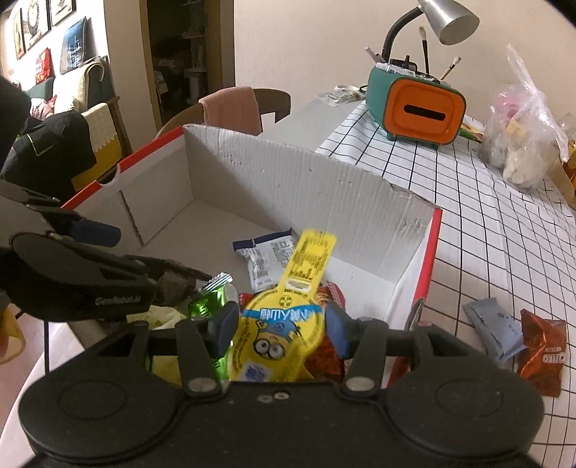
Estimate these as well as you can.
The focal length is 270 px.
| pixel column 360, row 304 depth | 24.9 cm |
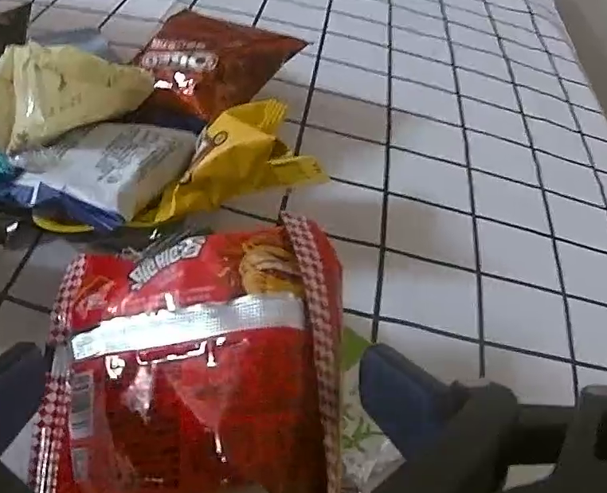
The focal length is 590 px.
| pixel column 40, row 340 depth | 19.7 cm |
